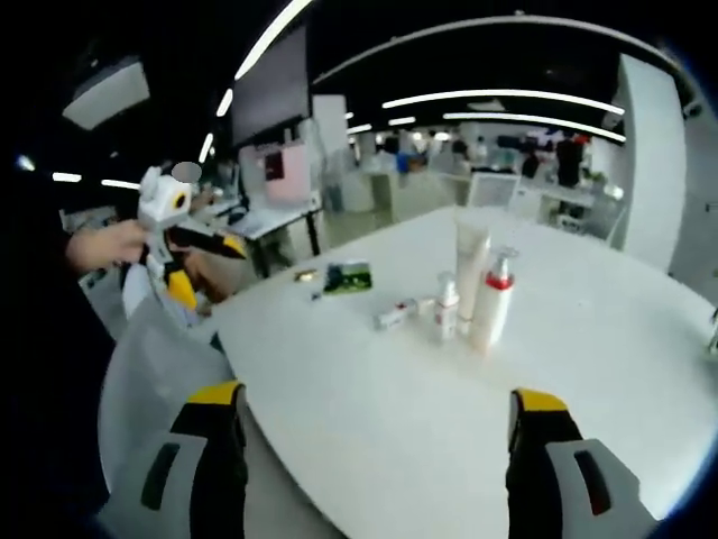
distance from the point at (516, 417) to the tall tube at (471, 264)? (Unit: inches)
Approximately 10.9 in.
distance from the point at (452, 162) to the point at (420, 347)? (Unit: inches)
Approximately 180.4 in.
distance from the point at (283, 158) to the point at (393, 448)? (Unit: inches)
Approximately 36.8 in.
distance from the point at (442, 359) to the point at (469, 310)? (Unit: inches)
Approximately 3.5 in.
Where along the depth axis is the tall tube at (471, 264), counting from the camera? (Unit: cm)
About 32.4 cm.
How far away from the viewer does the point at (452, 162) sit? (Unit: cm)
The depth is 401.2 cm.
